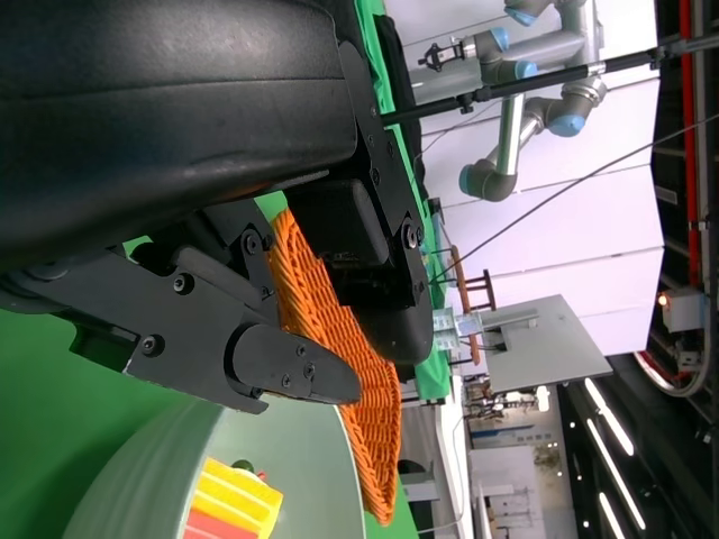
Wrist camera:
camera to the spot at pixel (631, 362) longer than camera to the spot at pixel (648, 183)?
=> Yep.
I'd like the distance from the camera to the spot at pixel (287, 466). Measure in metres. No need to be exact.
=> 0.3 metres.
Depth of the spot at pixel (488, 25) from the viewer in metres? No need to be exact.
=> 1.6 metres.
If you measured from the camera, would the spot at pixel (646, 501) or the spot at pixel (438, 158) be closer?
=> The spot at pixel (438, 158).
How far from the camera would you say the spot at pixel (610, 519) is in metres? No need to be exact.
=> 5.3 metres.
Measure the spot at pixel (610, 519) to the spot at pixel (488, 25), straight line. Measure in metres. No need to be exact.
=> 6.0 metres.
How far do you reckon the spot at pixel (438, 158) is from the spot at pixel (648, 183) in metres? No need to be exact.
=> 0.9 metres.
